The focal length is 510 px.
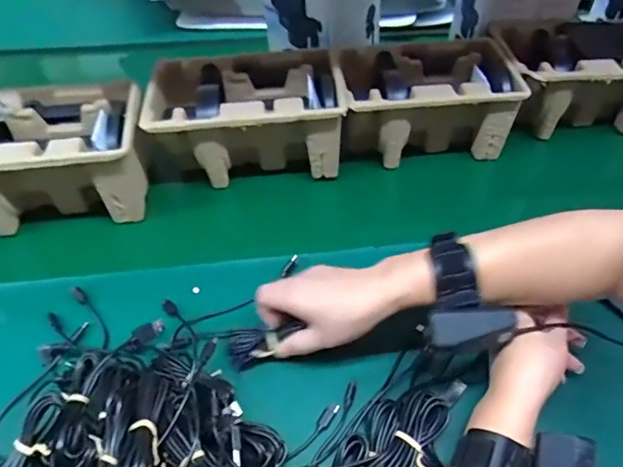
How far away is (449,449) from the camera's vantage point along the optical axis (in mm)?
409

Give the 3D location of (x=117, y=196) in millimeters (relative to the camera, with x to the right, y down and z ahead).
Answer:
(-214, -41, 576)

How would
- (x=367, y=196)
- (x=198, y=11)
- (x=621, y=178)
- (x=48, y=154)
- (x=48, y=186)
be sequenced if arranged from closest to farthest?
1. (x=48, y=154)
2. (x=48, y=186)
3. (x=367, y=196)
4. (x=621, y=178)
5. (x=198, y=11)

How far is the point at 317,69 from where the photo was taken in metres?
0.625

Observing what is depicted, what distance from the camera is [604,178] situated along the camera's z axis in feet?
2.403

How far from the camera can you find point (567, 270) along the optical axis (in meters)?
0.376

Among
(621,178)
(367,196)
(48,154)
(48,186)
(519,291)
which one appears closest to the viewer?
(519,291)

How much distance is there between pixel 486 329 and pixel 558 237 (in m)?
0.090

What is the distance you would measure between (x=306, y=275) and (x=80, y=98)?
1.211 ft

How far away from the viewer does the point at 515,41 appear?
664 mm

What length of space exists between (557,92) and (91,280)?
0.588 m

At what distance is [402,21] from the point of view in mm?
887

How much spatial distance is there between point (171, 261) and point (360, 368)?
0.317 m

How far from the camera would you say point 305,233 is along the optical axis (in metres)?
0.689

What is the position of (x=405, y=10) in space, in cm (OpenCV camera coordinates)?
(17.2, -40.7, 91.3)

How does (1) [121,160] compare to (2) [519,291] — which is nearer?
(2) [519,291]

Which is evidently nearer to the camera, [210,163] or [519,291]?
[519,291]

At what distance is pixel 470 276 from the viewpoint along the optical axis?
389mm

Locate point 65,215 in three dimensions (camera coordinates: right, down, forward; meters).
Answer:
(-0.287, -0.022, 0.616)

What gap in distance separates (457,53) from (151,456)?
590mm

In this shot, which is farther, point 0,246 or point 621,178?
point 621,178

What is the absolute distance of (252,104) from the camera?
0.576m

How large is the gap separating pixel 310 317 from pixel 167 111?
1.102ft
